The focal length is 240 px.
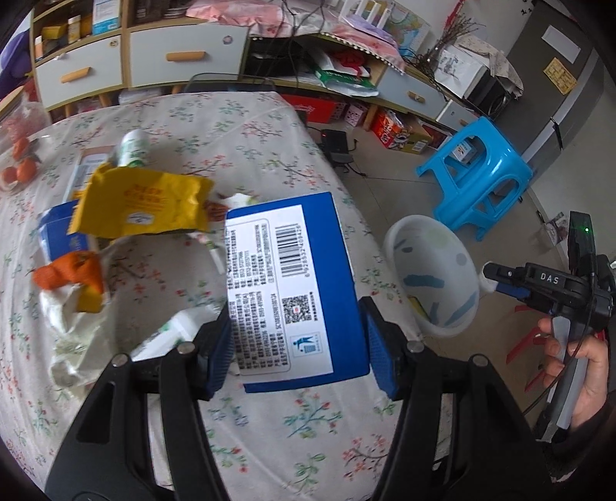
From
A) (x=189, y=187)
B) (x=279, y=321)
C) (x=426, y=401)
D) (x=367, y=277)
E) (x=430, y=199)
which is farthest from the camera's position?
(x=430, y=199)

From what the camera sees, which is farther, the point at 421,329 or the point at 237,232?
the point at 421,329

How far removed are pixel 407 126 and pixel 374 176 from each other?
387 millimetres

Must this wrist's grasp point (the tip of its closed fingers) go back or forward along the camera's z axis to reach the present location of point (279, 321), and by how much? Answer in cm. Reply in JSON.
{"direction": "back", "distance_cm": 3.2}

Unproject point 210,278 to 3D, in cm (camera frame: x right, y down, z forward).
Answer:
(-7.5, 3.0, 18.7)

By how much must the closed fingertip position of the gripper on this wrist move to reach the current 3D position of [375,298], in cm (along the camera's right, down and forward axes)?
(7.5, 2.0, 8.9)

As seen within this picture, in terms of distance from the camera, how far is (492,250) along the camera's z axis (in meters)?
0.93

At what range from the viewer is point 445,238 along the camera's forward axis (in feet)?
1.12

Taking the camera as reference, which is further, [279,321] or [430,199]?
[430,199]

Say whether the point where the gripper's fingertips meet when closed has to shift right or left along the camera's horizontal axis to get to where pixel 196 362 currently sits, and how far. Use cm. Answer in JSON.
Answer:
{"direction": "left", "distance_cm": 3.5}

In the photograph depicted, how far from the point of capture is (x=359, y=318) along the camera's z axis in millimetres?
97

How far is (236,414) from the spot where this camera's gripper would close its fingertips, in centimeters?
10.3

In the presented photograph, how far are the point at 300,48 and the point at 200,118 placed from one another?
589 millimetres

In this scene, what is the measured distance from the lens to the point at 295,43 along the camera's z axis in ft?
1.92

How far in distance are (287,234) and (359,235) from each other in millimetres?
160

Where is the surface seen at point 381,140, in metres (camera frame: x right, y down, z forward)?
(0.403, -0.500, 1.037)

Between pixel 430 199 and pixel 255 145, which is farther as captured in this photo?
pixel 430 199

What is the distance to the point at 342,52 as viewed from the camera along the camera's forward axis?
0.72 m

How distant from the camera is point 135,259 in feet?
0.57

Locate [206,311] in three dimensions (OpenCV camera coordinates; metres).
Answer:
(-0.063, 0.047, 0.147)

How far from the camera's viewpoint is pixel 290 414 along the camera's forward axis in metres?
0.15

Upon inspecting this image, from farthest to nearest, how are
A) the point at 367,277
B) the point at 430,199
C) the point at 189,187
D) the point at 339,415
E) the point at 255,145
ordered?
the point at 430,199 → the point at 255,145 → the point at 367,277 → the point at 189,187 → the point at 339,415

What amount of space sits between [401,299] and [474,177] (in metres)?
0.80

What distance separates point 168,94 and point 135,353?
0.84m

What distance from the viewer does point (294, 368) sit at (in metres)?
0.09

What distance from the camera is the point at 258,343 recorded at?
9.5 centimetres

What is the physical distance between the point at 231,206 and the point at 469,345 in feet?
2.80
